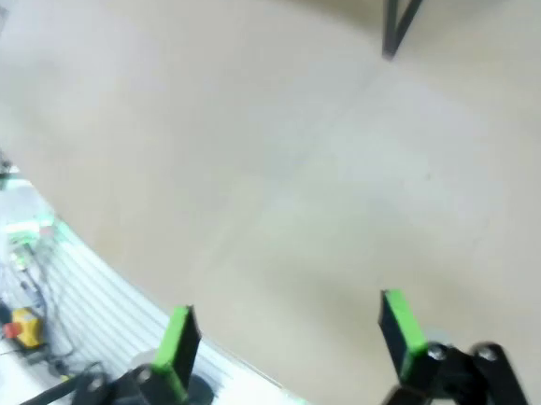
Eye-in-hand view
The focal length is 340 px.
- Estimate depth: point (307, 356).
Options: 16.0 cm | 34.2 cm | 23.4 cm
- 34.2 cm
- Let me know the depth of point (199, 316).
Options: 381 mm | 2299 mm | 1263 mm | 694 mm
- 381 mm
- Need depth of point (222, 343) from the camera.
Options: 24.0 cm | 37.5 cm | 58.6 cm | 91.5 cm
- 37.5 cm
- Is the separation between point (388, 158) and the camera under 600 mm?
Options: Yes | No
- Yes
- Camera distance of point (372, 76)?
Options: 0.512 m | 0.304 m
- 0.304 m
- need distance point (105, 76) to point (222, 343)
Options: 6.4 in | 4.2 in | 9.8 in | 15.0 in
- 15.0 in
